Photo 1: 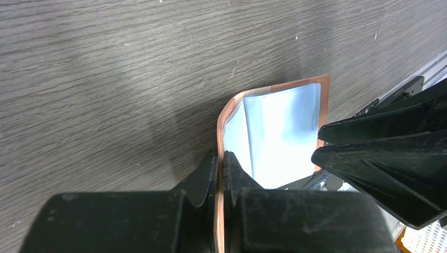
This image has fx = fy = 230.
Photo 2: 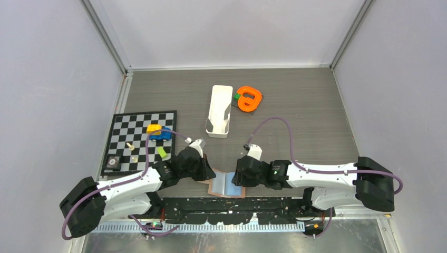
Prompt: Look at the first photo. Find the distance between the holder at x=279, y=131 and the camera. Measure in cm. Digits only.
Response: 20.2

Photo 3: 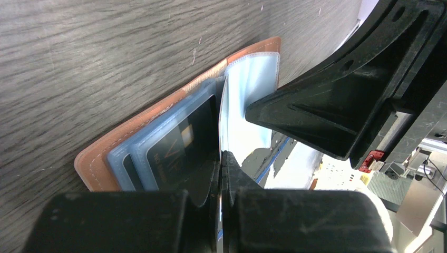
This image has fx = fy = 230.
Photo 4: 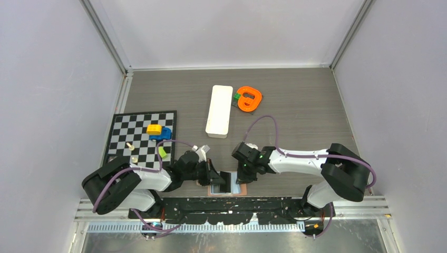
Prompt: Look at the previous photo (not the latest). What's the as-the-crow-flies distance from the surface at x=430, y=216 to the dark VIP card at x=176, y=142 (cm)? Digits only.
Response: 107.4

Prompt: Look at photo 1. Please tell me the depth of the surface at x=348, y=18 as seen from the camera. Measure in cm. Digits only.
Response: 24.6

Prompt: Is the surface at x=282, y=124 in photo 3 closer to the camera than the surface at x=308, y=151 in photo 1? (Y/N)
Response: Y

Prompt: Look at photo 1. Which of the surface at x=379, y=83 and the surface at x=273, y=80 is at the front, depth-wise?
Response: surface at x=273, y=80

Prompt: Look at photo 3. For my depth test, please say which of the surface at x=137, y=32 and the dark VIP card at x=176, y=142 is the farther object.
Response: dark VIP card at x=176, y=142

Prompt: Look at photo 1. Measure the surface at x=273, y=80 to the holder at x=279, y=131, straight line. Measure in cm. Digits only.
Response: 4.6

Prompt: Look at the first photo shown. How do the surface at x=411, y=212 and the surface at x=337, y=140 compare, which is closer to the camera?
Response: surface at x=411, y=212

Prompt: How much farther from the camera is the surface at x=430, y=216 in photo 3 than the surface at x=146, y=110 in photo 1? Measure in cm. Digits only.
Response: 66.2

